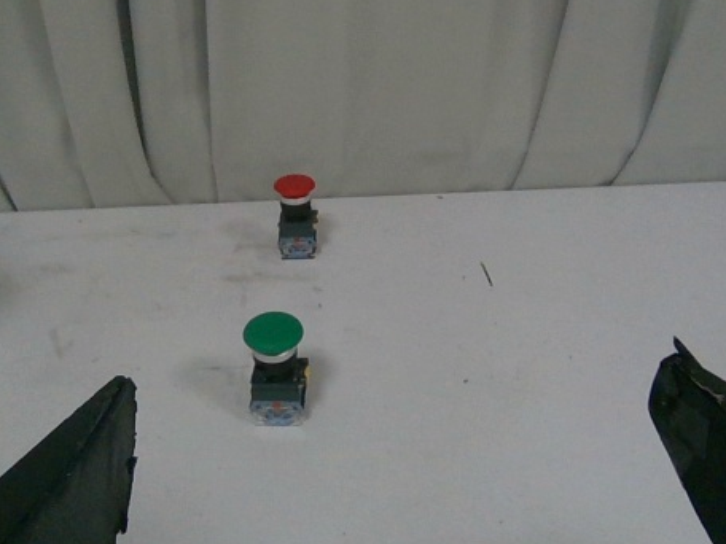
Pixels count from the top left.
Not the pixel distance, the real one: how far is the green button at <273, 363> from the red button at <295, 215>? 21.5 centimeters
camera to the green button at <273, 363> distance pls 39.5 centimeters
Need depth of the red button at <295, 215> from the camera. 58.1 centimeters
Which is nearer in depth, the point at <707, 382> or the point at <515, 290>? the point at <707, 382>
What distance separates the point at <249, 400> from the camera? 45.2 centimeters
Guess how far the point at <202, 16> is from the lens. 56.6 centimeters
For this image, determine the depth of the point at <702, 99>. 66.3 centimeters
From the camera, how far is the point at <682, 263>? 60.8 centimeters
